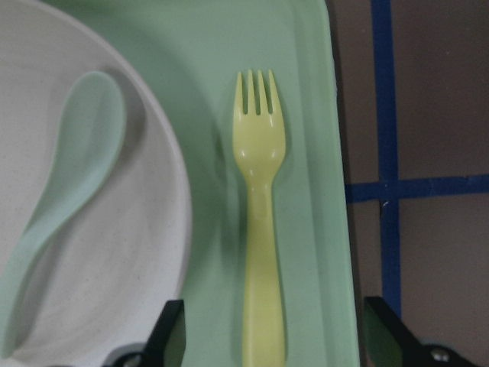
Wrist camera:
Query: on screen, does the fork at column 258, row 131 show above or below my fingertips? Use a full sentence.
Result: In the photo, the fork at column 258, row 131 is above the fingertips.
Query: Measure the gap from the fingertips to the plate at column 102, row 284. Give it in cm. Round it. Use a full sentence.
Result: The separation between the fingertips and the plate at column 102, row 284 measures 9 cm.
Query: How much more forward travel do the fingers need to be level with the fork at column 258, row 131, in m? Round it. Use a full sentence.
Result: Ignoring sideways offset, the fork at column 258, row 131 is ahead of the fingertips along the gripper's pointing direction by 0.02 m.
